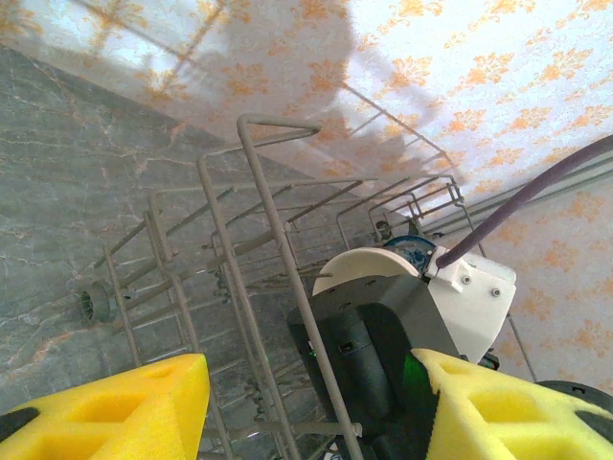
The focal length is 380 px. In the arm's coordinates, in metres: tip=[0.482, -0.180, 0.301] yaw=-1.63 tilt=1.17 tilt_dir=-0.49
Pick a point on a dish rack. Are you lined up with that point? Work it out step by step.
Dish rack: pixel (186, 272)
Spot straight below the gripper: (33, 425)
Offset right in the image ~ 0.016 m
Offset up in the image ~ 0.068 m
Image right, in the arm's axes = (cos(yaw), sin(yaw)) = (cos(-1.63), sin(-1.63)) = (-0.059, -0.998)
Image up, in the arm's axes = (-sin(yaw), cos(yaw)) = (0.998, -0.059)
Move = offset right * image right + offset up * image up = 0.016 * (-0.059, -0.998) + 0.068 * (0.998, -0.059) = (0.067, -0.020) m
New position = tip + move = (0.482, -0.180) + (0.067, -0.020) = (0.549, -0.200) m
Distance to move = sqrt(0.067**2 + (-0.020)**2) = 0.070 m
Lined up (within 0.02 m)? 0.070 >= 0.02, so no
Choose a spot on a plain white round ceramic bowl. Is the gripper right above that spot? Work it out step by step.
Plain white round ceramic bowl: pixel (360, 263)
Spot straight below the gripper: (33, 425)
Offset right in the image ~ 0.200 m
Offset up in the image ~ 0.143 m
Image right, in the arm's axes = (cos(yaw), sin(yaw)) = (cos(-1.63), sin(-1.63)) = (-0.059, -0.998)
Image up, in the arm's axes = (-sin(yaw), cos(yaw)) = (0.998, -0.059)
Move = offset right * image right + offset up * image up = 0.200 * (-0.059, -0.998) + 0.143 * (0.998, -0.059) = (0.131, -0.208) m
New position = tip + move = (0.482, -0.180) + (0.131, -0.208) = (0.613, -0.388) m
Distance to move = sqrt(0.131**2 + (-0.208)**2) = 0.246 m
Lined up (within 0.02 m)? 0.246 >= 0.02, so no
